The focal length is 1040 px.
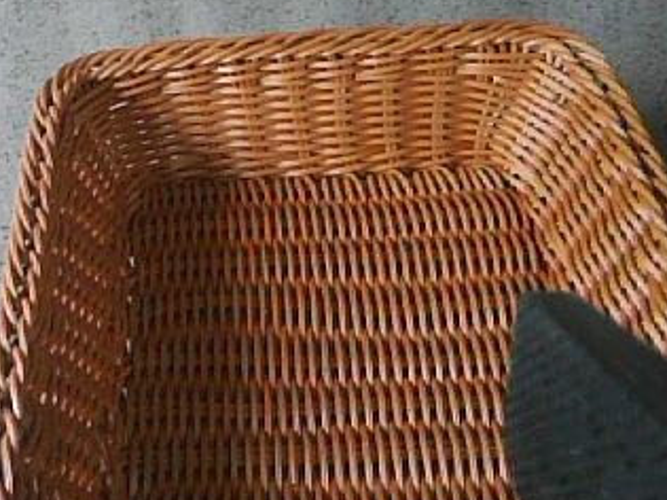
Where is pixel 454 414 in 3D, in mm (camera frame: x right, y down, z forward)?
(43, 58, 395)

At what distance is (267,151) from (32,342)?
0.155 meters

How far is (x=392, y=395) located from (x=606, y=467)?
30.6 centimetres

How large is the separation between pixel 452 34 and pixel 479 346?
0.447 feet

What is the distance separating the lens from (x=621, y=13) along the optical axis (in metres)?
0.576

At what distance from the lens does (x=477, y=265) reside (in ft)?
1.440

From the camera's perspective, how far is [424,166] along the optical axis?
0.474 metres

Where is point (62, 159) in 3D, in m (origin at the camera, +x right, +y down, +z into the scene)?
(-0.110, -0.036, 0.414)

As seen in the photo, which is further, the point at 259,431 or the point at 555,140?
the point at 555,140

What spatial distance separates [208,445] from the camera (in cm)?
38.6

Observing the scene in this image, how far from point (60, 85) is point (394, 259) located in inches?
6.28

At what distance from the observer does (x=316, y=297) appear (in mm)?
429

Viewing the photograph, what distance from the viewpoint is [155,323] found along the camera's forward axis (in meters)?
0.420

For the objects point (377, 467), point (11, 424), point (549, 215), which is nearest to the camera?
point (11, 424)

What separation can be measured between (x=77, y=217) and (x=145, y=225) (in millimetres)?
43

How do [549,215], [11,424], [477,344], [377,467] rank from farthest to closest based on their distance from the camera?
[549,215]
[477,344]
[377,467]
[11,424]

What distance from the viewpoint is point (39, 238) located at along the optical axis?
0.380m

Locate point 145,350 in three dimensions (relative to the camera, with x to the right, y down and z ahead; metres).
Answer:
(-0.074, 0.040, 0.413)

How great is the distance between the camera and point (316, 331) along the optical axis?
1.371 feet

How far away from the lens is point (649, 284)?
1.254ft

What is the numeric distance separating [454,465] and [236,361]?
3.49 inches

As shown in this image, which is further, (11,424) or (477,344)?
(477,344)

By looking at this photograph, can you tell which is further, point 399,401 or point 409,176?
point 409,176
